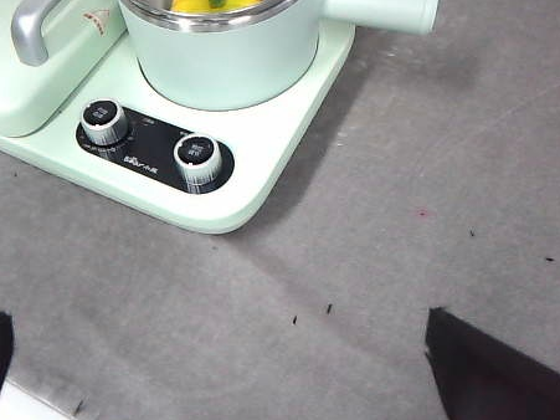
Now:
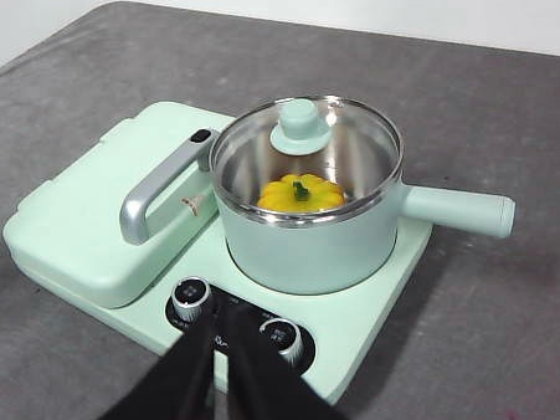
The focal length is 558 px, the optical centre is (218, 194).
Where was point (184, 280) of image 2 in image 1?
[93, 102]
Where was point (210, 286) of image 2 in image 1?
[122, 107]
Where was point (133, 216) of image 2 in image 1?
[27, 33]
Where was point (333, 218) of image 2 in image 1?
[250, 18]
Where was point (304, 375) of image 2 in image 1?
[223, 188]
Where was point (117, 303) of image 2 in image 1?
[22, 131]
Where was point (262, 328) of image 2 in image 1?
[179, 145]
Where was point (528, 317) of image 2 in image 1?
[443, 121]
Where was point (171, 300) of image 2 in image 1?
[82, 124]
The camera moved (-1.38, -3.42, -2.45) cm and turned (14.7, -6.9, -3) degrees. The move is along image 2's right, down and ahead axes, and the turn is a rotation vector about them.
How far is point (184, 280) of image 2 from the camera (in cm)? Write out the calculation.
Same point in image 1: (93, 102)
Lens distortion: small
Corrected for the turn = (93, 102) rotated by (-14.7, 6.9, 3) degrees = (164, 242)
Disparity in y = 242 - 280 = -38 px
Pixels from centre = 242 - 194 = 48 px
Depth = (focal length * move down - pixels from centre * move ahead) / disparity = (558 * (-3.42) - 48 * (-2.45)) / (-38) = (-1908.36 - (-117.6)) / (-38) = -1790.76 / (-38) = 47.1 cm
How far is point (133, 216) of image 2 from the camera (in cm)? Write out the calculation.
Same point in image 1: (27, 33)
Lens distortion: small
Corrected for the turn = (27, 33) rotated by (-14.7, 6.9, 3) degrees = (110, 176)
Disparity in y = 176 - 216 = -40 px
Pixels from centre = 176 - 194 = -18 px
Depth = (focal length * move down - pixels from centre * move ahead) / disparity = (558 * (-3.42) - (-18) * (-2.45)) / (-40) = (-1908.36 - 44.1) / (-40) = -1952.46 / (-40) = 48.8 cm
